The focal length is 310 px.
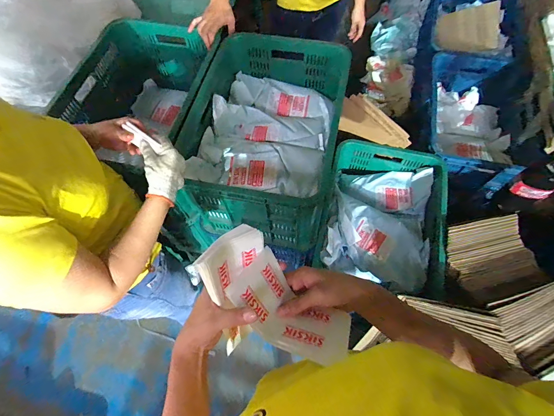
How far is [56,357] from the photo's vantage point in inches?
50.03

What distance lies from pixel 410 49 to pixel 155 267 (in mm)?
1498

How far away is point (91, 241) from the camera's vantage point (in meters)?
0.544

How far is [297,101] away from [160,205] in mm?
553

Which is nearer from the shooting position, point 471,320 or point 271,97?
point 471,320

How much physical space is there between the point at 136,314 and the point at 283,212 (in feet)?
1.430

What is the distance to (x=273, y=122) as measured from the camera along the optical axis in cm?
86.7

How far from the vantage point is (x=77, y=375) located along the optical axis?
1.248 m

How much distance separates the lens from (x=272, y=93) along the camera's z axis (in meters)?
0.939

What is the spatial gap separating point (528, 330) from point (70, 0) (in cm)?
144.6

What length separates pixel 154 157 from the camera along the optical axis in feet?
1.890

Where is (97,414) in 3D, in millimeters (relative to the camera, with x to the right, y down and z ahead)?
(-694, 796, 1186)

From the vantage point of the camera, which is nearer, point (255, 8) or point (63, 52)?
point (63, 52)

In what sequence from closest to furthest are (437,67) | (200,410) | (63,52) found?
(200,410) < (63,52) < (437,67)

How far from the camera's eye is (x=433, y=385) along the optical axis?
255 millimetres

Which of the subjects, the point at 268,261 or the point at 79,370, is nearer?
the point at 268,261

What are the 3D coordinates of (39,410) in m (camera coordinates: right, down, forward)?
(-0.926, 0.788, 1.196)

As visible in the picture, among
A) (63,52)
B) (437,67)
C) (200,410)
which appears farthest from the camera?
(437,67)

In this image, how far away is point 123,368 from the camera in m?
1.255

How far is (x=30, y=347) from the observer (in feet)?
4.190

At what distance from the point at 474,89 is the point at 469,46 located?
0.989 ft

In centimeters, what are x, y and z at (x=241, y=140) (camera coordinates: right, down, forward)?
(-9.7, -18.5, 84.2)

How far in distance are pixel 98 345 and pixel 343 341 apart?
129.2 centimetres
